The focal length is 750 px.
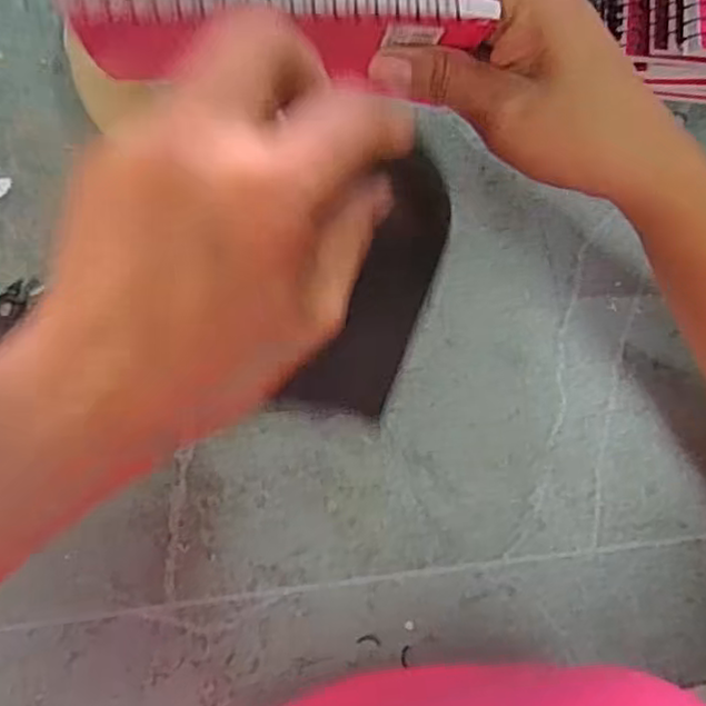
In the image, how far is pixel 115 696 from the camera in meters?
0.340

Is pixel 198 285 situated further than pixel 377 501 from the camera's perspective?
No

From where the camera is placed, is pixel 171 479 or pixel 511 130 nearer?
pixel 511 130

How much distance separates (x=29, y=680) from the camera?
34.1 centimetres

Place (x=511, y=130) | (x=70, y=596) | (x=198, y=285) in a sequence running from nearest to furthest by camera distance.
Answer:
(x=198, y=285), (x=511, y=130), (x=70, y=596)

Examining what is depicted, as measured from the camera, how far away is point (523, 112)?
9.11 inches

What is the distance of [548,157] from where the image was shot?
0.242 m

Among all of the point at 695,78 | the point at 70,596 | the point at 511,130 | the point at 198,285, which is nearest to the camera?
the point at 198,285

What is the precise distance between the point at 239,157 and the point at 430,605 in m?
0.237

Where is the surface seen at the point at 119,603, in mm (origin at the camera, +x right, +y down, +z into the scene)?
(-97, 104, 341)

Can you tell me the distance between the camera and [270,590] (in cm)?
34.2

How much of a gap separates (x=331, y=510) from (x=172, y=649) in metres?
0.086

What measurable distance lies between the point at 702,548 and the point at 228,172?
288 millimetres

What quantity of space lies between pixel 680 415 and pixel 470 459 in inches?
3.98

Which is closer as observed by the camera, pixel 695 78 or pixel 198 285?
pixel 198 285

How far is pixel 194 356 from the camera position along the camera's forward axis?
0.176 metres

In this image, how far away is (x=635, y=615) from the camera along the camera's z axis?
13.50 inches

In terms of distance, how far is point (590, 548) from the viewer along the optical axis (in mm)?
344

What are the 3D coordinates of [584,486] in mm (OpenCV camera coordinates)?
(106, 60, 344)

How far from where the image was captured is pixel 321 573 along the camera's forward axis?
34.2 cm

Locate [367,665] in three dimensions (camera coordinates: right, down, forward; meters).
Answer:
(0.008, 0.134, 0.343)

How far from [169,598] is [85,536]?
45 millimetres

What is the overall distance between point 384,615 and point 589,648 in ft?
0.303
